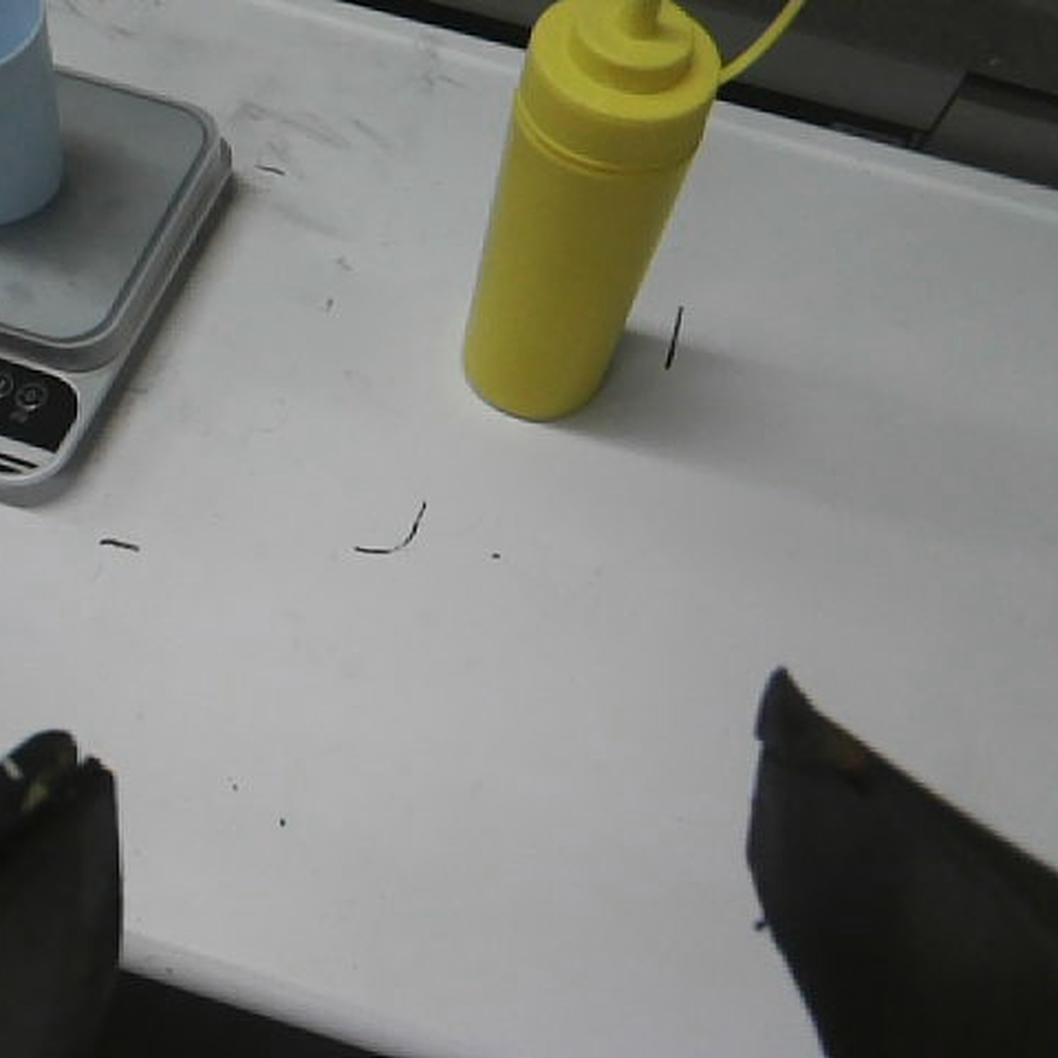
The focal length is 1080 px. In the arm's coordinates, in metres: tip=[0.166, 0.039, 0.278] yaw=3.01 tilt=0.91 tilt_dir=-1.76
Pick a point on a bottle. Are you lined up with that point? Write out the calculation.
Bottle: pixel (620, 76)
Where the gripper would land if lowered straight down: (373, 1048)
Error right in the picture ≈ 0.068 m
Error up in the picture ≈ 0.244 m
Picture right, in the arm's axes = (cos(yaw), sin(yaw)) = (cos(3.01), sin(3.01)) = (-0.991, 0.131)
Picture up, in the arm's axes = (-sin(yaw), cos(yaw)) = (-0.131, -0.991)
Move = error right × picture right + error up × picture up = 0.068 × (-0.991, 0.131) + 0.244 × (-0.131, -0.991) = (-0.099, -0.233) m
New position = tip + move = (0.166, 0.039) + (-0.099, -0.233) = (0.067, -0.194) m
Length of the move = √((-0.099)² + (-0.233)²) = 0.253 m
Lined up (within 0.02 m)? 0.253 ≥ 0.02, so no
